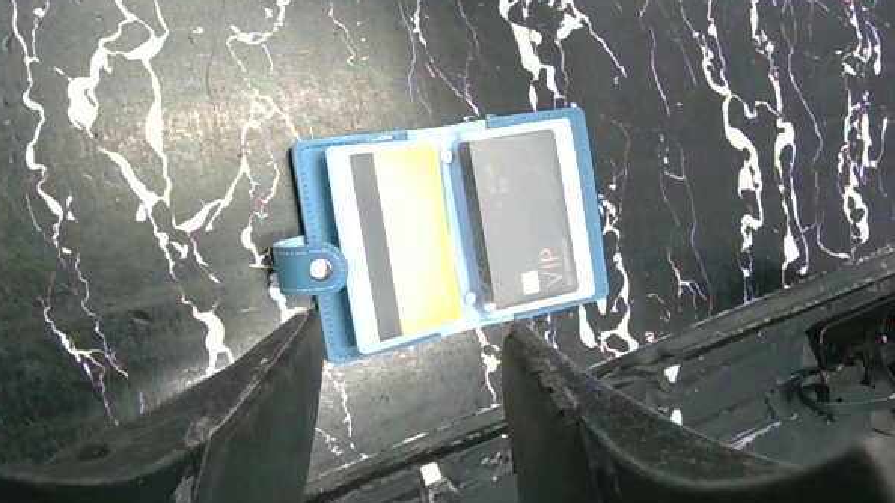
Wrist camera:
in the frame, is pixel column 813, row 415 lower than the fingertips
Yes.
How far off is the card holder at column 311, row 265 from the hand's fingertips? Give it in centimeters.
Around 12.9 cm, I'd say.
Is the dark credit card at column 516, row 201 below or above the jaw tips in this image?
In the image, the dark credit card at column 516, row 201 is above the jaw tips.
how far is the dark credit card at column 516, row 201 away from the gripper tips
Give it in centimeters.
Distance is 19.0 cm.
